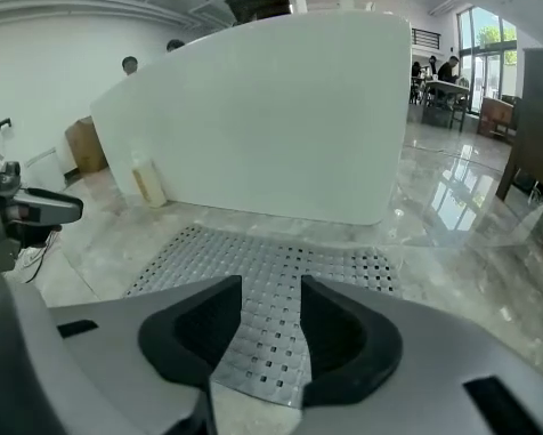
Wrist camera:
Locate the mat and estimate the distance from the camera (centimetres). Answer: (248, 257), 47.2 centimetres
